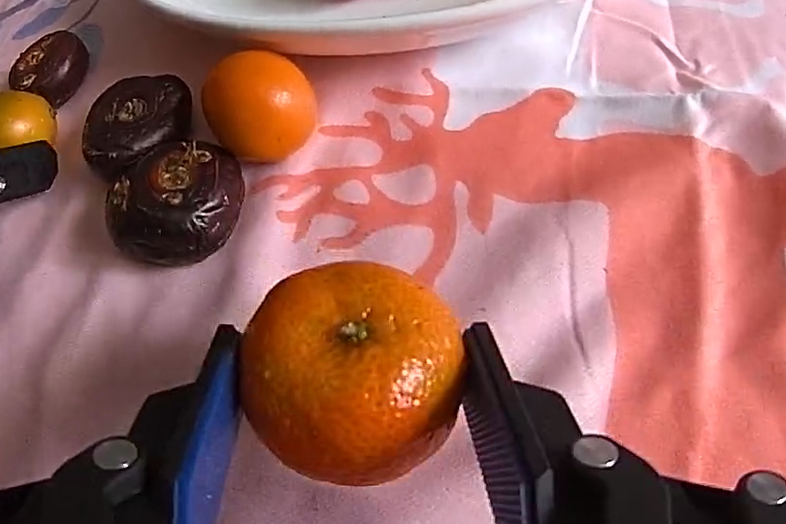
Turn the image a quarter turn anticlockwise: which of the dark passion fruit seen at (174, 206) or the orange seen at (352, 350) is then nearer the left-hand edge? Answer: the dark passion fruit
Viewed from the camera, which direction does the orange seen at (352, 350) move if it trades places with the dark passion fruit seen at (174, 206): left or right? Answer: left
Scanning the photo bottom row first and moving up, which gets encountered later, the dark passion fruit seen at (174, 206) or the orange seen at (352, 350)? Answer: the dark passion fruit
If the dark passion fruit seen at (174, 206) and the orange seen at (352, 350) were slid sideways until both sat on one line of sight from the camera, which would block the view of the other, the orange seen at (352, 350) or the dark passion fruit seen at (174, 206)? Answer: the orange
